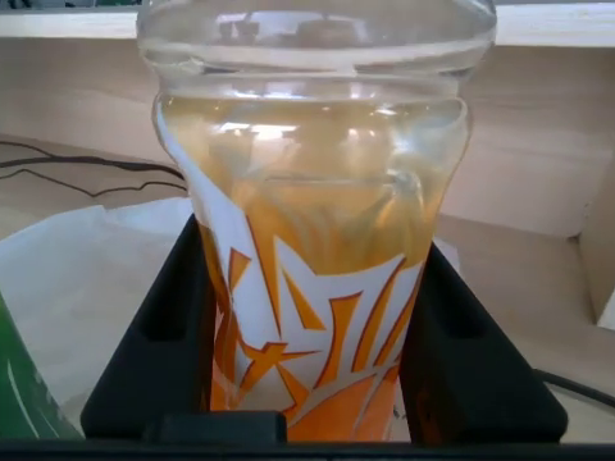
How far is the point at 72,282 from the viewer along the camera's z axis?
23.4cm

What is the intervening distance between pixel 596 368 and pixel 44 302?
0.323 meters

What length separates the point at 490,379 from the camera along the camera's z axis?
7.5 centimetres

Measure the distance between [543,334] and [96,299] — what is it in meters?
0.281

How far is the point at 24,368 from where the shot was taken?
132 mm

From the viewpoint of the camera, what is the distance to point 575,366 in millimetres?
266

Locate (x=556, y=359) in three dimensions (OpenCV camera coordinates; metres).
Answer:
(0.152, 0.079, 0.271)

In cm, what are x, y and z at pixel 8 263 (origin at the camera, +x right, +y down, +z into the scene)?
(-18.2, 2.0, 24.0)

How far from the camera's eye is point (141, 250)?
265 mm

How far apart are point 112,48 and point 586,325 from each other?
0.466 metres

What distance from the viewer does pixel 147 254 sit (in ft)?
0.862

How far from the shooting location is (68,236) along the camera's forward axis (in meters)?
0.264

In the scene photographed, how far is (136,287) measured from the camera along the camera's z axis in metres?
0.236

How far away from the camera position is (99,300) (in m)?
0.226

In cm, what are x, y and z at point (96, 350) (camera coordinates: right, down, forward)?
(-10.3, 5.9, 19.6)
